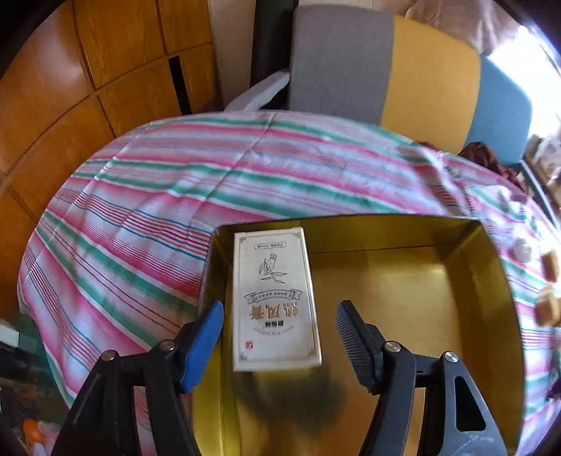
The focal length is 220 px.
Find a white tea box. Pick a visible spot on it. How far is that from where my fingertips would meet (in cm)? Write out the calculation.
Where the fingertips would meet: at (278, 301), depth ≈ 13.1 cm
White tea box: at (275, 298), depth ≈ 13.2 cm
Forward = object depth - fingertip depth = 13.2 - 13.1 = 0.1 cm
Right of the fingertips ≈ -0.2 cm
Down from the fingertips ≈ -0.1 cm
Straight-line distance = sqrt(forward^2 + right^2 + down^2) = sqrt(0.1^2 + (-0.2)^2 + (-0.1)^2) = 0.2 cm
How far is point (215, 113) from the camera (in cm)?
37.5
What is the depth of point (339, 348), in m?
0.157
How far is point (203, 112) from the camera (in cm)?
90.9
